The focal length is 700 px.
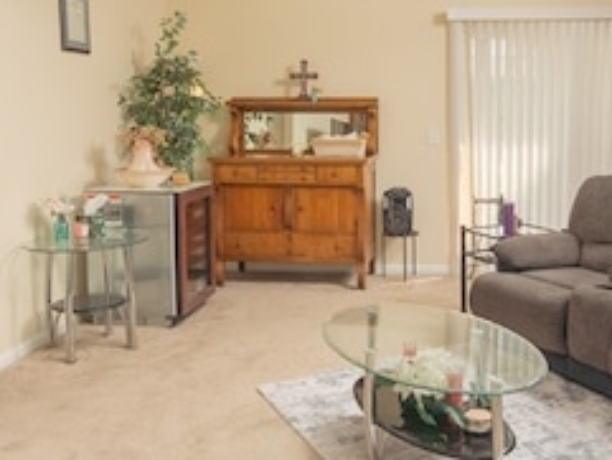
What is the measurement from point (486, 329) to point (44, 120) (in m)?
2.66

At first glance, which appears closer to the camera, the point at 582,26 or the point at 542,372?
the point at 542,372

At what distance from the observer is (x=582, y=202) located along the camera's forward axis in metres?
3.87

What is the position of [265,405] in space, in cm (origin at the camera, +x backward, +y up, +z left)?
(-316, -76, 16)

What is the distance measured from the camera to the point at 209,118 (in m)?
5.51

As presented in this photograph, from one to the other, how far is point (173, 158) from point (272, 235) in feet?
2.93

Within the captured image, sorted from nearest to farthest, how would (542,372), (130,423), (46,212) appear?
(542,372)
(130,423)
(46,212)

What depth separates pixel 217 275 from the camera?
17.2ft

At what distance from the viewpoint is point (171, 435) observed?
114 inches

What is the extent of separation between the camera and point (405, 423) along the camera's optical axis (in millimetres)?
2406

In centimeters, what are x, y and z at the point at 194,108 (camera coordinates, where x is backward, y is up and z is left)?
(-474, 83, 73)

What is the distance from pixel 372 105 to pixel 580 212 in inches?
75.0

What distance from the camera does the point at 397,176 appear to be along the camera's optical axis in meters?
5.39

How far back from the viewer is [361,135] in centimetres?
502

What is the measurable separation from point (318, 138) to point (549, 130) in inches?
69.4

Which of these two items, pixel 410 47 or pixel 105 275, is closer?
pixel 105 275

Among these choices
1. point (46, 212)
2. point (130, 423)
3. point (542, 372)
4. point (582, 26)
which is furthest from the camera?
point (582, 26)

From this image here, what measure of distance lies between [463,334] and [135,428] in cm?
139

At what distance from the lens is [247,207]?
5.10 meters

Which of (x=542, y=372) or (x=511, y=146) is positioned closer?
(x=542, y=372)

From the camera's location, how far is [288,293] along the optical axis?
4990 millimetres

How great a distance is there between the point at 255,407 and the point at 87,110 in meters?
2.31

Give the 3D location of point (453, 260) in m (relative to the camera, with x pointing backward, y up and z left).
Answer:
(-5.43, -0.23, -1.18)
